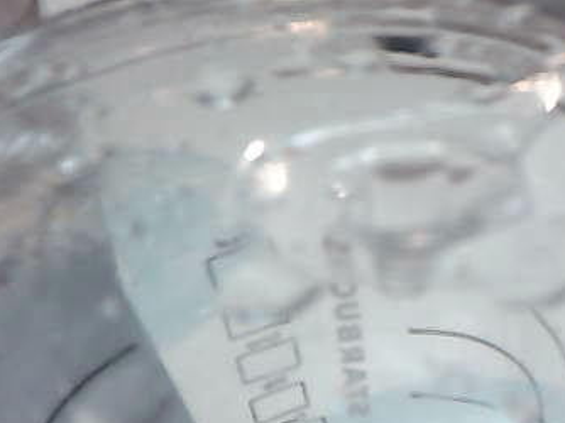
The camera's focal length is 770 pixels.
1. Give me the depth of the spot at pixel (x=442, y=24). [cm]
About 34.7 cm
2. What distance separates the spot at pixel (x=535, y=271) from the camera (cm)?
About 22.6 cm
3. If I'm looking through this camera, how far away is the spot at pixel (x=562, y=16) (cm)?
About 34.3 cm
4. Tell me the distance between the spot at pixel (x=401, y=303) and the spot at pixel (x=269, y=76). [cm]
About 13.5 cm
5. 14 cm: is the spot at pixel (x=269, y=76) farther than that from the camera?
Yes
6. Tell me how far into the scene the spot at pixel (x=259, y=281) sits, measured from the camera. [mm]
About 243 mm
